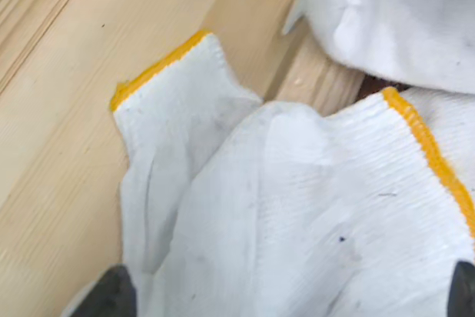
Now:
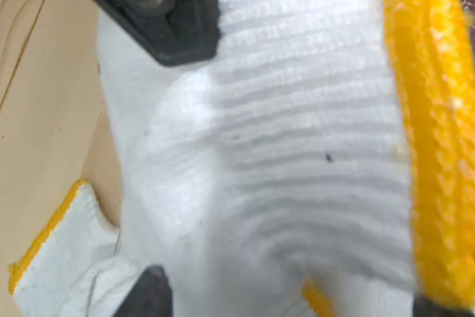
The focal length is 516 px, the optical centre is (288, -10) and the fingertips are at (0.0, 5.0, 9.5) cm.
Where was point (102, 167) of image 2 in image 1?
[226, 25]
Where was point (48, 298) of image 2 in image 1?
[156, 127]
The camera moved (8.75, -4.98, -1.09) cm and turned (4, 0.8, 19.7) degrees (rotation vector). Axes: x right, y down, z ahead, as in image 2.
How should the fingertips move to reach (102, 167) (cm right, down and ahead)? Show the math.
In image 1: (226, 25)
Lens distortion: small
With the camera's turn undone = (226, 25) rotated by (-4, -0.8, -19.7) degrees = (240, 81)
Parallax in x = 240 − 102 = 138 px
Pixels from centre = 240 − 288 = -48 px
Depth = (focal length × move right − pixels from centre × move ahead) ÷ parallax = (516 × 8.75 − (-48) × (-1.09)) ÷ 138 = (4515 − 52.32) ÷ 138 = 4462.68 ÷ 138 = 32.3 cm
Right of the camera ≈ -11.7 cm
Down from the camera ≈ 10.4 cm
Offset = (right, down, depth) − fingertips = (-11.7, 10.4, 32.3) − (0.0, 5.0, 9.5) = (-11.7, 5.4, 22.8) cm
Between the fingers? no
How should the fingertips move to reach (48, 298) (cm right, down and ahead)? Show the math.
In image 1: (156, 127)
Lens distortion: small
With the camera's turn undone = (156, 127) rotated by (-4, -0.8, -19.7) degrees = (207, 205)
Parallax in x = 207 − 48 = 159 px
Pixels from centre = 207 − 288 = -81 px
Depth = (focal length × move right − pixels from centre × move ahead) ÷ parallax = (516 × 8.75 − (-81) × (-1.09)) ÷ 159 = (4515 − 88.29) ÷ 159 = 4426.71 ÷ 159 = 27.8 cm
Right of the camera ≈ -13.0 cm
Down from the camera ≈ 15.5 cm
Offset = (right, down, depth) − fingertips = (-13.0, 15.5, 27.8) − (0.0, 5.0, 9.5) = (-13.0, 10.5, 18.3) cm
Between the fingers? no
